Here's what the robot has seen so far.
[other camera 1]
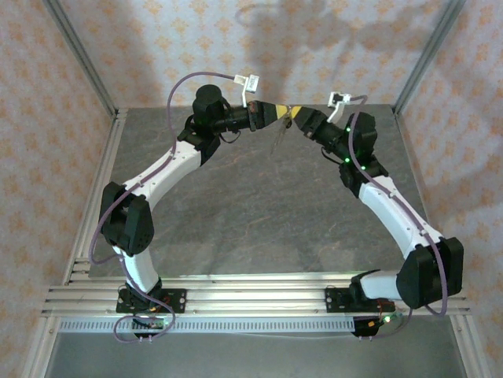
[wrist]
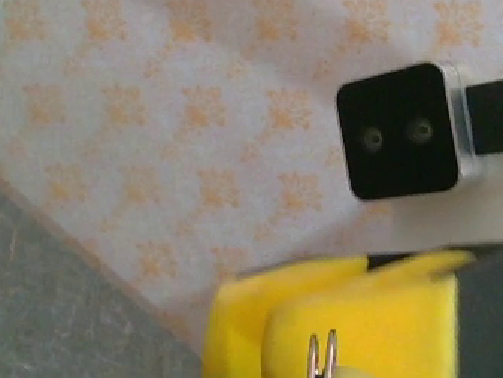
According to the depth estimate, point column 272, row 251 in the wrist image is 69.0 cm from the camera.
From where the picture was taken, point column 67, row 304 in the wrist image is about 62.6 cm away.
